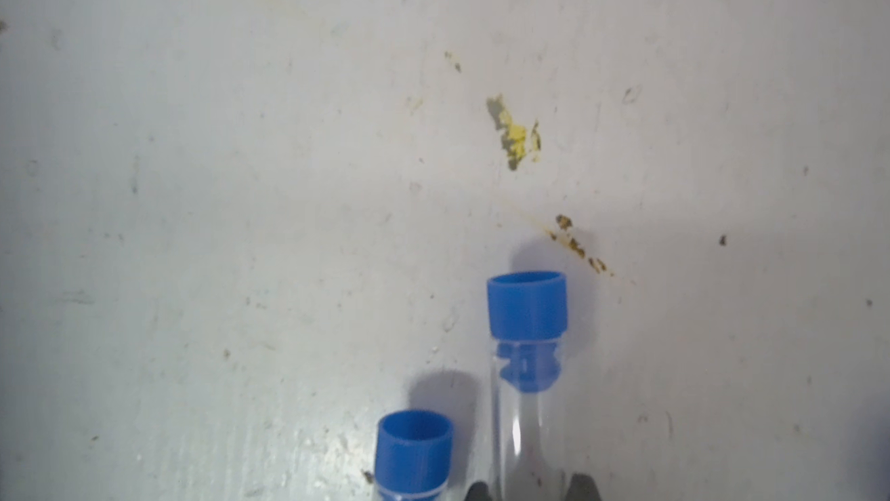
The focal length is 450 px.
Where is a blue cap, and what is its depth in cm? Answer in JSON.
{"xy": [536, 316], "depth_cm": 8.3}
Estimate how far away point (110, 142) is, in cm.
10.5
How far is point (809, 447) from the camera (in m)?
0.09
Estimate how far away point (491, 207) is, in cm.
9.6
